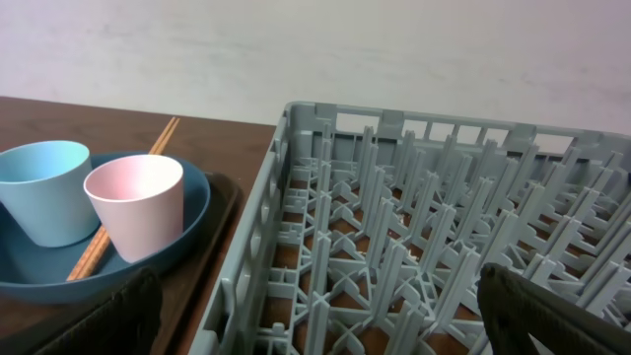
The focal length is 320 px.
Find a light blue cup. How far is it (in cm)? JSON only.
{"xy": [44, 167], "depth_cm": 31.1}
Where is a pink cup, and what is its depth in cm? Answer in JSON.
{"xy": [134, 186], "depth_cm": 30.6}
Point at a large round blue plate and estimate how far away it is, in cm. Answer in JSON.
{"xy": [35, 266], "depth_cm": 28.5}
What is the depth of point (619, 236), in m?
0.313
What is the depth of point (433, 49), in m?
0.534
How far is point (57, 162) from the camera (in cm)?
31.4
